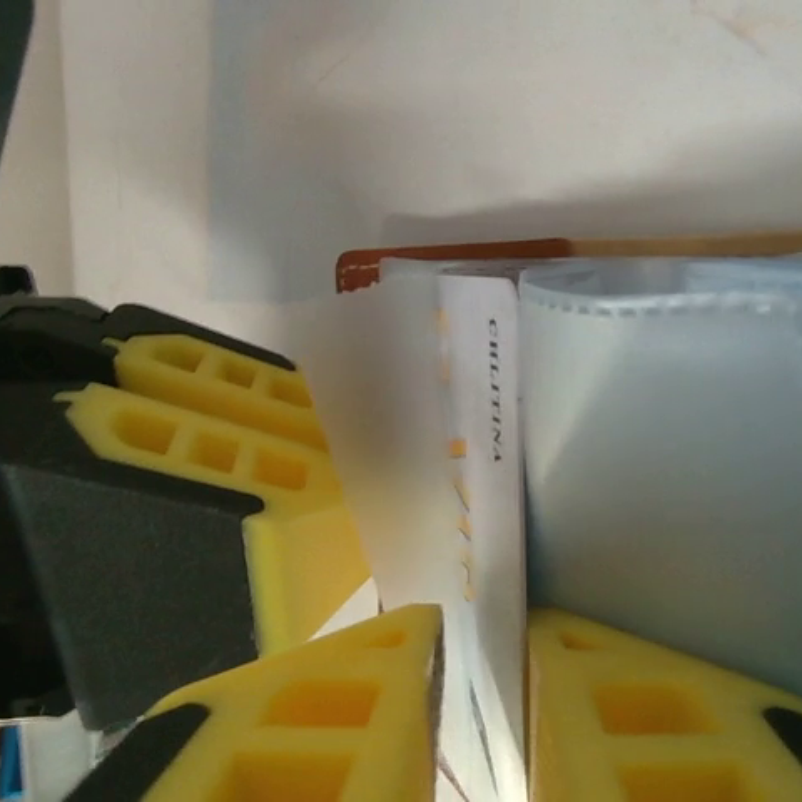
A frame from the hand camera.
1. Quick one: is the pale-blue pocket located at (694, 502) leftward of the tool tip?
nope
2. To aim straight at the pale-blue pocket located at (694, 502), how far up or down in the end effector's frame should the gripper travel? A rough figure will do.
up by 3 centimetres
